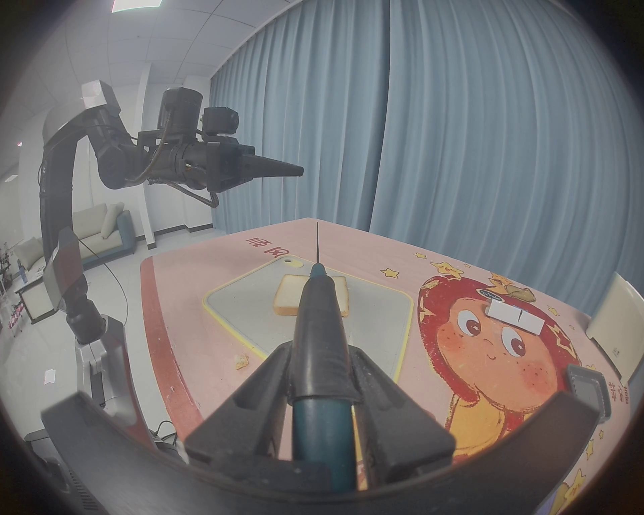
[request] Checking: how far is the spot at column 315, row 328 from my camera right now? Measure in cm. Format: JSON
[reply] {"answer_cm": 7}
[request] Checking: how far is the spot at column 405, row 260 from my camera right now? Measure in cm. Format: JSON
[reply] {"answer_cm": 39}
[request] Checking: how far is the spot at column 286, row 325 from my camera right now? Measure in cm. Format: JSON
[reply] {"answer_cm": 19}
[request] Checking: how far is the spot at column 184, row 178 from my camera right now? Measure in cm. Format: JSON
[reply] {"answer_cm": 17}
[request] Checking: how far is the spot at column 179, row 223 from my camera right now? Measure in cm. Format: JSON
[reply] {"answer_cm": 267}
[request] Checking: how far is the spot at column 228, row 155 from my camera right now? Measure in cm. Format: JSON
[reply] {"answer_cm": 16}
